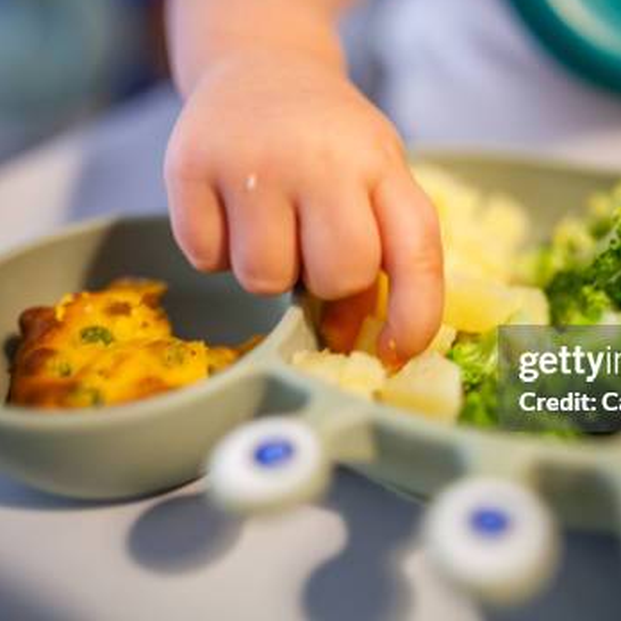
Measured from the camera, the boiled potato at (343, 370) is 27 cm away.
